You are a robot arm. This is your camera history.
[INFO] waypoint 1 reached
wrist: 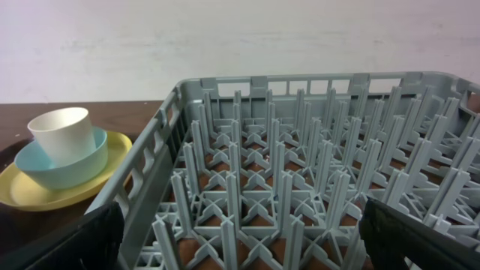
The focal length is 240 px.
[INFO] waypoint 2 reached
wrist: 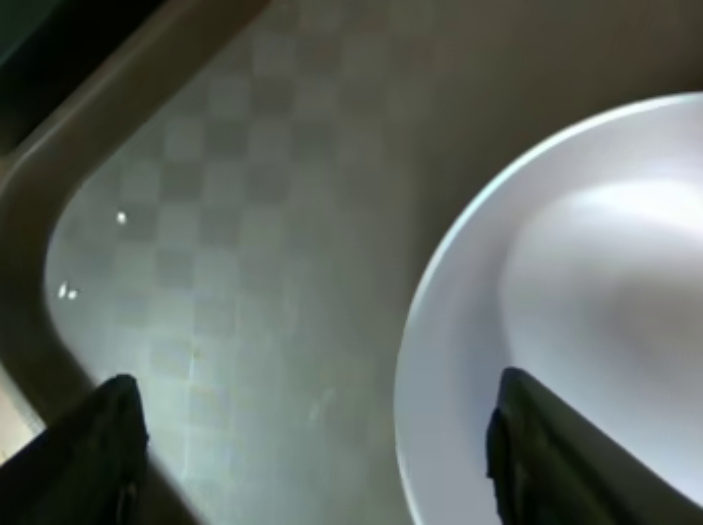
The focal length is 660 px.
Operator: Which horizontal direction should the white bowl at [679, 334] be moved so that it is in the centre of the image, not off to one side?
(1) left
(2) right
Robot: 1
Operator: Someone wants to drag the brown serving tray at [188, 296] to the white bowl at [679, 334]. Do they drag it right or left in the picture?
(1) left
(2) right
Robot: 2
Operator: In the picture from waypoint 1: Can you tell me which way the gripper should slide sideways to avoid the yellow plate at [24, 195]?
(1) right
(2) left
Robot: 1
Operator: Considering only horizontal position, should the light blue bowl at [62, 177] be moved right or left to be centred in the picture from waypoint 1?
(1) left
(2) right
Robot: 2
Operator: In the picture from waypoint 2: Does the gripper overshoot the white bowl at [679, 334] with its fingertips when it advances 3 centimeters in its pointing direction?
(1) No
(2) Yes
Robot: 1
